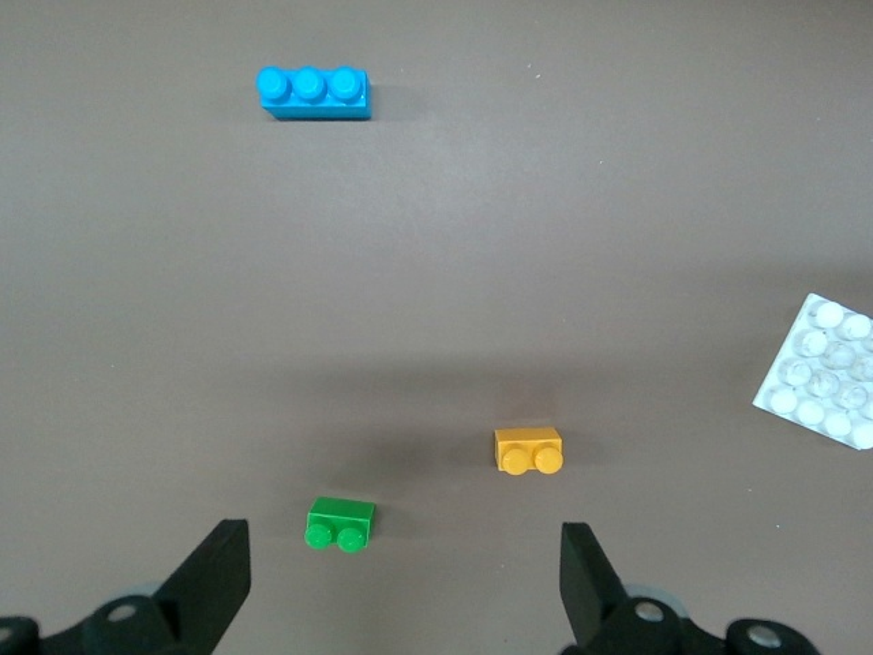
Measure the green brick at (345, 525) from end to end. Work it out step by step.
Physical size ≈ 6.4 cm
Endpoints: (307, 521), (370, 528)
Size in the image = √((370 − 307)² + (528 − 521)²) = 63 px
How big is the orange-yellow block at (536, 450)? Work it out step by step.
Physical size ≈ 6.4 cm
Endpoints: (495, 452), (561, 449)
Size in the image = √((561 − 495)² + (452 − 449)²) = 66 px
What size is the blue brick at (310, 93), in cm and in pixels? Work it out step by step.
Physical size ≈ 9.5 cm
Endpoints: (259, 93), (368, 93)
Size in the image = 368 − 259 = 109 px
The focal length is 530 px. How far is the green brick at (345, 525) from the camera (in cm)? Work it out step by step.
Distance = focal length × physical size / size in the image = 530 × 6.4 / 63 = 53.8 cm
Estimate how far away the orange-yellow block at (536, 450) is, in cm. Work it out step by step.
Distance = focal length × physical size / size in the image = 530 × 6.4 / 66 = 51.4 cm
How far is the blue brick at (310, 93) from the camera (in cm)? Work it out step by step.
Distance = focal length × physical size / size in the image = 530 × 9.5 / 109 = 46.2 cm
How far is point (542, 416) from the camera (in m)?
0.550
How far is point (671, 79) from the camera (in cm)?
49.9
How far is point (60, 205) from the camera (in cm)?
51.8
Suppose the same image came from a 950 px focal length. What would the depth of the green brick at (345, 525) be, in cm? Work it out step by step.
Distance = focal length × physical size / size in the image = 950 × 6.4 / 63 = 96.5 cm
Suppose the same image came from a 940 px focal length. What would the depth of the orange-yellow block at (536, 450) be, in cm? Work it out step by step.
Distance = focal length × physical size / size in the image = 940 × 6.4 / 66 = 91.2 cm
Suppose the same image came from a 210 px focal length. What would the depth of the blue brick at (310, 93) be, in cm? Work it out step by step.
Distance = focal length × physical size / size in the image = 210 × 9.5 / 109 = 18.3 cm
